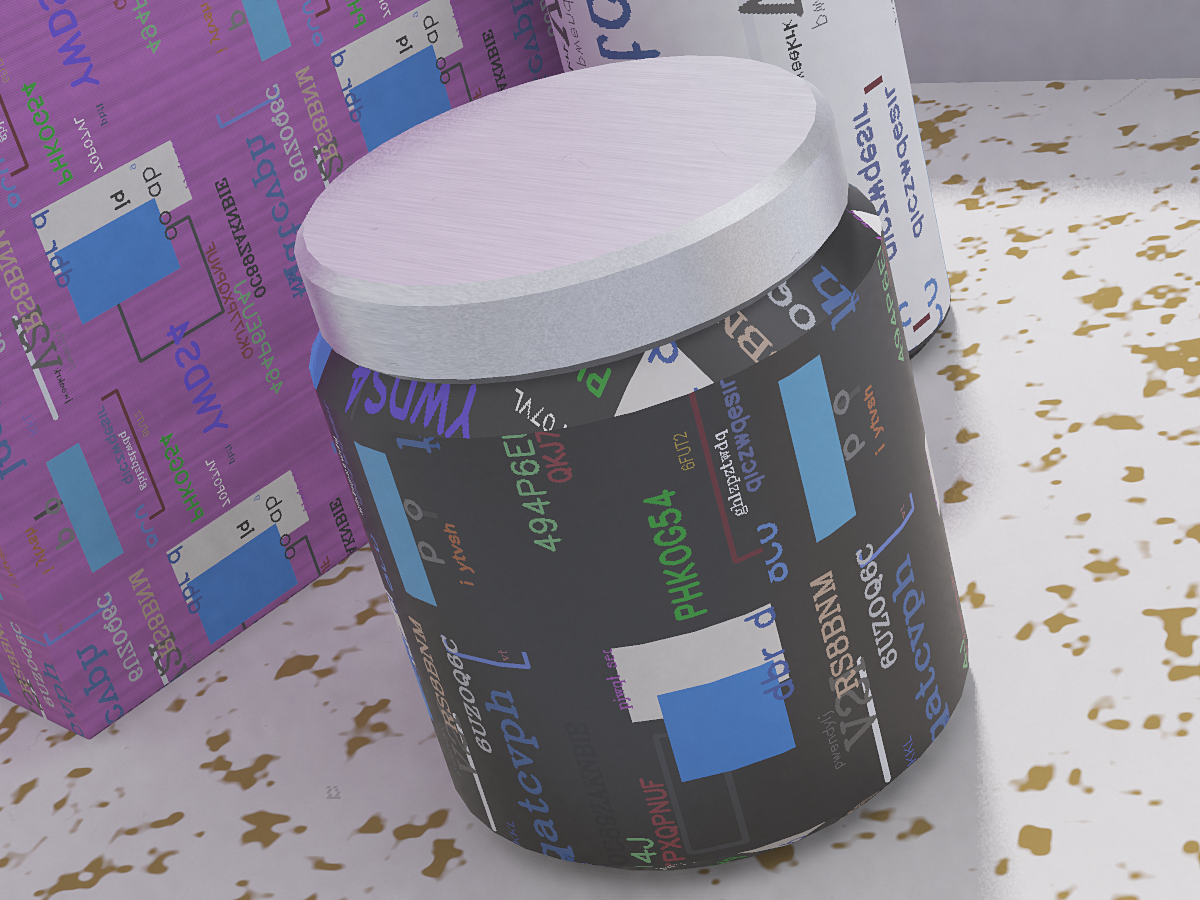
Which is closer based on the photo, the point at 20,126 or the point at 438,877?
the point at 438,877

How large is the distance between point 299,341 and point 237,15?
62 millimetres

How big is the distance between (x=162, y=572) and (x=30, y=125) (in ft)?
0.28

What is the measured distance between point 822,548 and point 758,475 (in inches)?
0.67

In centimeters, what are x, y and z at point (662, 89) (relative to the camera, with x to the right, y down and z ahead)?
(0.9, -5.4, 33.6)

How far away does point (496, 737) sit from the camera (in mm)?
328

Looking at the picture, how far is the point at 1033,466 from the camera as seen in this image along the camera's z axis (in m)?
0.41

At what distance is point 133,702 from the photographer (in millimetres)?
413

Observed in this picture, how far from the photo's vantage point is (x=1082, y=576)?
37.6cm

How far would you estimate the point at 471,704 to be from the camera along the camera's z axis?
328 mm

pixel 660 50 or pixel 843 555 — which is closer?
pixel 843 555

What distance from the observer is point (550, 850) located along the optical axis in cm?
33.5

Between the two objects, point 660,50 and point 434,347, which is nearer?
point 434,347

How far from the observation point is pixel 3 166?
37.5 cm

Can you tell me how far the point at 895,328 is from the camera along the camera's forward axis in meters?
0.32

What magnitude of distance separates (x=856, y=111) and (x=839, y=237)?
0.389 ft

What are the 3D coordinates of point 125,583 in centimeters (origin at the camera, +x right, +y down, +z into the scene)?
(-8.6, 2.4, 40.7)
